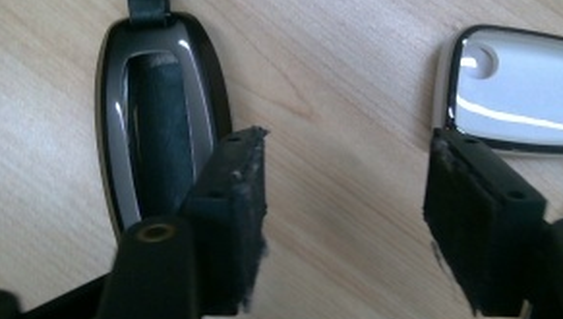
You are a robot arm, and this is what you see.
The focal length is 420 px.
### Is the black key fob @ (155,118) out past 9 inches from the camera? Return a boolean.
false

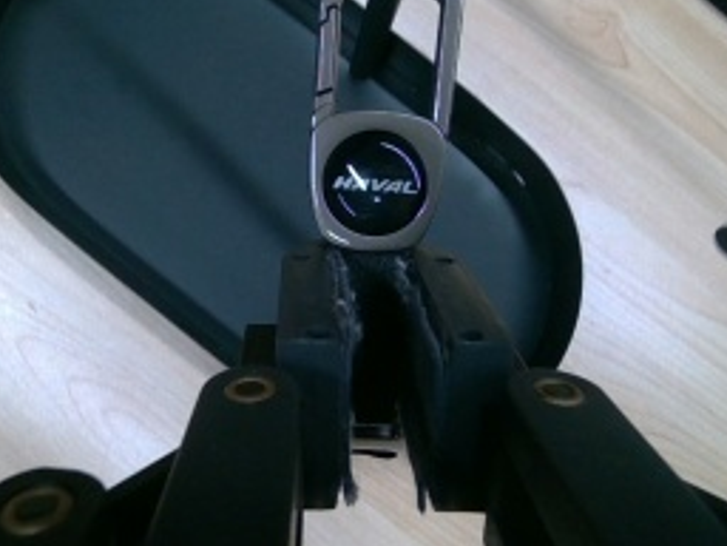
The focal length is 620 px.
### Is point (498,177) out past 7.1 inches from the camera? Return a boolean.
true

